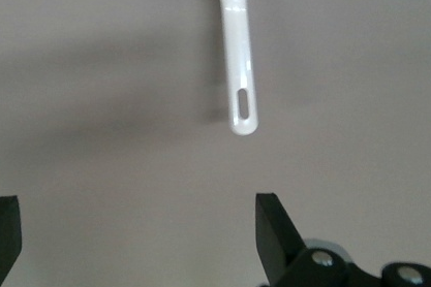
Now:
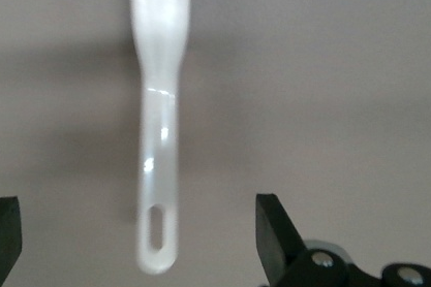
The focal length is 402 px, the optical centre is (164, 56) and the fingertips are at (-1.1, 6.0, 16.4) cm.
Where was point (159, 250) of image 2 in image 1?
[246, 119]
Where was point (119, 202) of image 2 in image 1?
[205, 105]
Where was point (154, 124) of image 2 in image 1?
[233, 33]
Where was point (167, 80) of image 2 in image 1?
[240, 2]
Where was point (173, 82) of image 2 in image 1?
[243, 3]
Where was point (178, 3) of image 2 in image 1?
out of view
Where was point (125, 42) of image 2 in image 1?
out of view
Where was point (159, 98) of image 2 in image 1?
[235, 15]
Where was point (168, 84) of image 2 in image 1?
[240, 5]
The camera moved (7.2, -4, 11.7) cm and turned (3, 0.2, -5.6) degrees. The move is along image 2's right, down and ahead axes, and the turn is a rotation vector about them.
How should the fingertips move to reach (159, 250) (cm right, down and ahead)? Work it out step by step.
In image 1: (246, 119)
Lens distortion: small
Without the rotation = (246, 119) rotated by (-3, -0.2, 5.6) degrees = (238, 148)
Disparity in y = 148 − 250 = -102 px
Pixels from centre = 148 − 56 = 92 px
Depth = (focal length × move down − pixels from centre × move ahead) / disparity = (402 × (-4) − 92 × 11.7) / (-102) = (-1608 − 1076.4) / (-102) = -2684.4 / (-102) = 26.3 cm
Right of the camera ≈ -0.3 cm
Down from the camera ≈ 12.9 cm
From the fingertips = (right, down, depth) − fingertips = (-0.3, 12.9, 26.3) − (-1.1, 6.0, 16.4) = (0.8, 6.9, 9.9) cm
Is that point where the fingertips would close? no
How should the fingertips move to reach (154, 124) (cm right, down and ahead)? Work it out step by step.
In image 1: (233, 33)
Lens distortion: small
Without the rotation = (233, 33) rotated by (-3, -0.2, 5.6) degrees = (232, 61)
Disparity in x = 232 − 154 = 78 px
Pixels from centre = 232 − 164 = 68 px
Depth = (focal length × move right − pixels from centre × move ahead) / disparity = (402 × 7.2 − 68 × 11.7) / 78 = (2894.4 − 795.6) / 78 = 2098.8 / 78 = 26.9 cm
Right of the camera = (x − centre x) × depth / focal length = (154 − 164) × 26.9 / 402 = -0.7 cm
Down from the camera = (y − centre y) × depth / focal length = (124 − 56) × 26.9 / 402 = 4.6 cm
From the fingertips = (right, down, depth) − fingertips = (-0.7, 4.6, 26.9) − (-1.1, 6.0, 16.4) = (0.4, -1.4, 10.5) cm
Is that point where the fingertips would close? no
